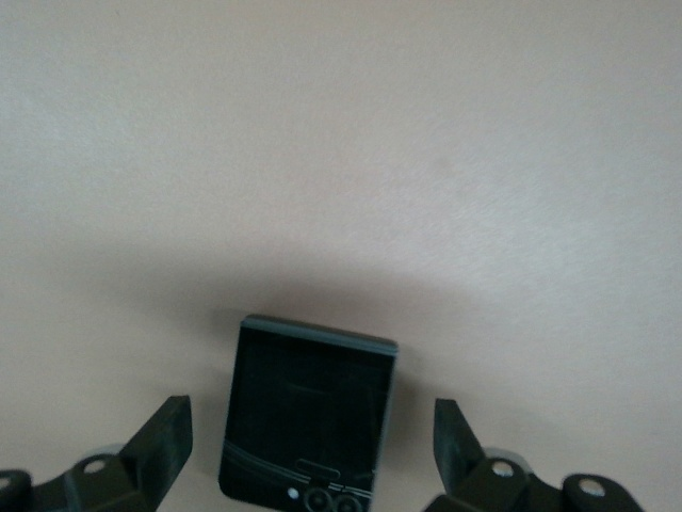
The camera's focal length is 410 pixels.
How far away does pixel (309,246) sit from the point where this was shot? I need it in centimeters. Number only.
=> 20.0
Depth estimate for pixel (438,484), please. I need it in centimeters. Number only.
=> 19.1
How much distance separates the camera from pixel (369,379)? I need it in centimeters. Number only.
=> 17.5
